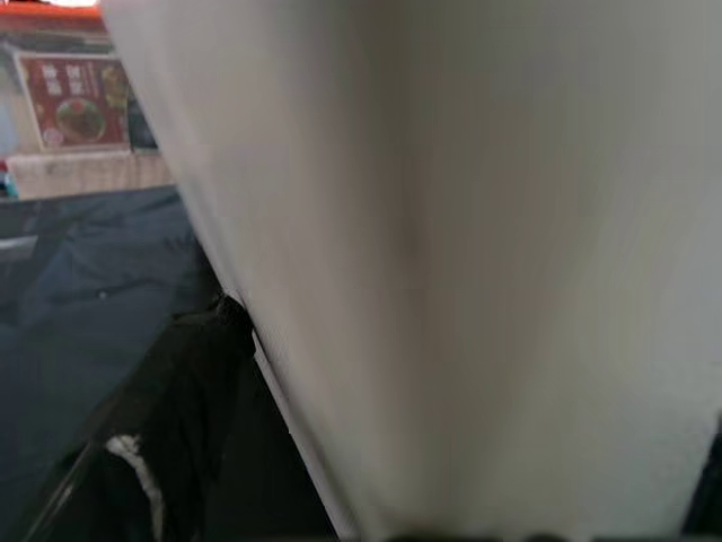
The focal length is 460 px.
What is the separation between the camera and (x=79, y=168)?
2.974 ft

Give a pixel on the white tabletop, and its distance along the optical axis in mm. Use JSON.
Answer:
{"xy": [451, 261], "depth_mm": 53}

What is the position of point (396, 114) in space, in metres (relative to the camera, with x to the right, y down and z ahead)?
(0.003, -0.016, 0.047)

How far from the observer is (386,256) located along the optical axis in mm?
56

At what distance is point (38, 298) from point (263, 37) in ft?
1.365

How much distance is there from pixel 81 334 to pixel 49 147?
76.1cm

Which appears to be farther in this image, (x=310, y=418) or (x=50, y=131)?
(x=50, y=131)

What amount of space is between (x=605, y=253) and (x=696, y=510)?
0.039 meters

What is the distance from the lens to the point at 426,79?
4.5cm

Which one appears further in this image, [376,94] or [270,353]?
[270,353]

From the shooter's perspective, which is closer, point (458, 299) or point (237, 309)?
point (458, 299)

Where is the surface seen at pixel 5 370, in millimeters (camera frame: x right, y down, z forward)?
(-230, 63, 293)

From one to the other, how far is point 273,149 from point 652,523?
0.251 ft

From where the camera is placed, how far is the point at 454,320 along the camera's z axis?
0.056 meters

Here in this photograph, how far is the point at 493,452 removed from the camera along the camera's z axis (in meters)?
0.064

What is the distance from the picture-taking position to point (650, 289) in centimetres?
5.7

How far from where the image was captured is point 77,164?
2.960ft

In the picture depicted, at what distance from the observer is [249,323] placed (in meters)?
0.103
